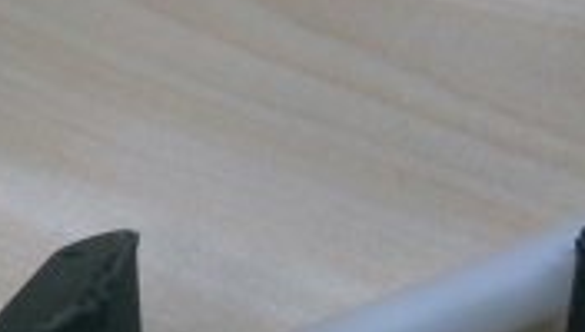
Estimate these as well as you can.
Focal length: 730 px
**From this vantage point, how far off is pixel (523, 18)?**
The camera is 0.139 m from pixel (523, 18).

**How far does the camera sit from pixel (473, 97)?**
Around 0.132 m.

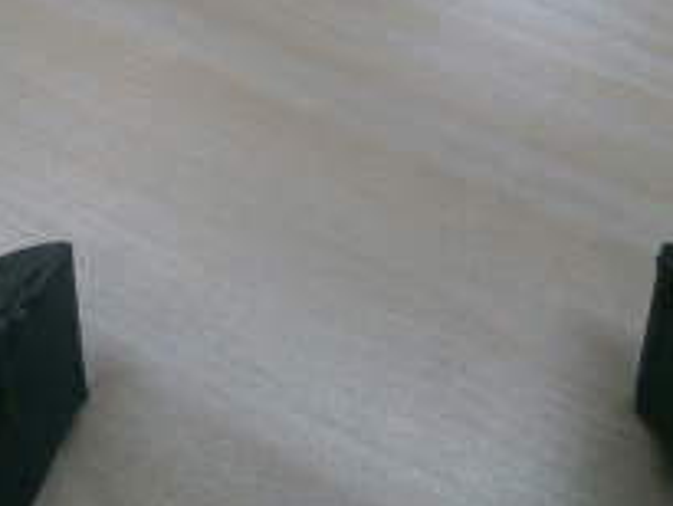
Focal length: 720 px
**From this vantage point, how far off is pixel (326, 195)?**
The camera is 0.120 m from pixel (326, 195).

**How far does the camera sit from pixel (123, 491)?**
Around 0.097 m.

